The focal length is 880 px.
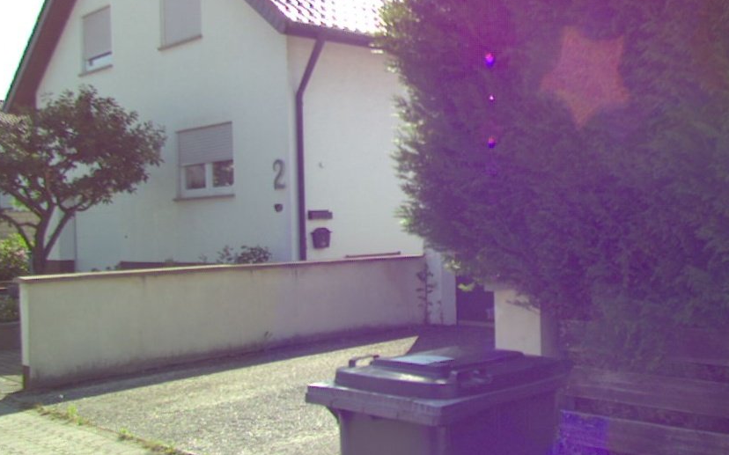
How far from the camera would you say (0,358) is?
11110mm

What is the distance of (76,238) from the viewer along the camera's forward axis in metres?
21.1

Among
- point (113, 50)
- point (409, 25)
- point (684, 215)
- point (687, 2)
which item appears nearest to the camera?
point (687, 2)

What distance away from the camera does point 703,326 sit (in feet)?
10.6

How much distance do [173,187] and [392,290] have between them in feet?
22.5

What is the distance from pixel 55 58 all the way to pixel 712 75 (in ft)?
65.1

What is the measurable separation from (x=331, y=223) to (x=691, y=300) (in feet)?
37.2

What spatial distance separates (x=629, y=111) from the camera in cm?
331

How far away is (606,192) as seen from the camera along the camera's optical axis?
3542 mm

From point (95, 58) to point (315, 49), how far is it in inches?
275

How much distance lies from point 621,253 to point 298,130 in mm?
10842

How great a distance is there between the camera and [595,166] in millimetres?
3563

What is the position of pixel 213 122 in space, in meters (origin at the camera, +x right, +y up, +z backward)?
(-2.54, 1.77, -15.69)

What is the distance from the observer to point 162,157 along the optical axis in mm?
17072

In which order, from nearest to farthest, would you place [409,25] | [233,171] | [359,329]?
1. [409,25]
2. [359,329]
3. [233,171]

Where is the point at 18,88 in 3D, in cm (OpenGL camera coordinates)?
(-775, 308, -2125)

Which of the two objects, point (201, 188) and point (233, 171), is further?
point (201, 188)

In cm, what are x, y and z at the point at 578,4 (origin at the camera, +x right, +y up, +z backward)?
(85, 86, -340)

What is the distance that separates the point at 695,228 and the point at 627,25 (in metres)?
0.82

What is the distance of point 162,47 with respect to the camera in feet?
56.4

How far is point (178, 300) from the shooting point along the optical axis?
9473 mm

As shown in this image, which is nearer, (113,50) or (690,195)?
(690,195)

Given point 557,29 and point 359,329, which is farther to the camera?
point 359,329
